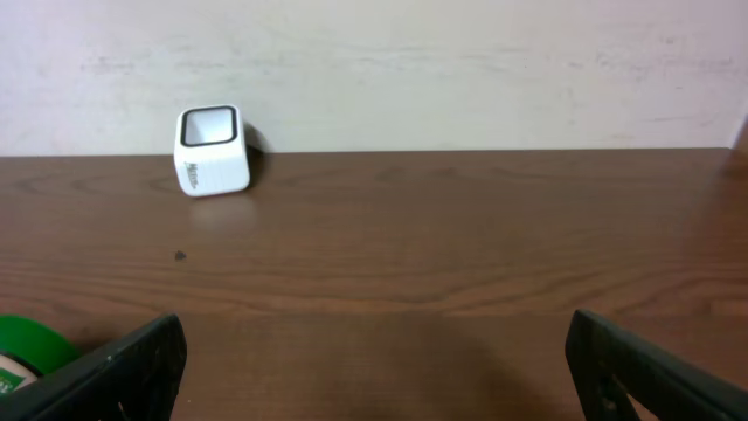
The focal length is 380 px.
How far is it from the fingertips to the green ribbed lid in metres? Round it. About 0.25 m
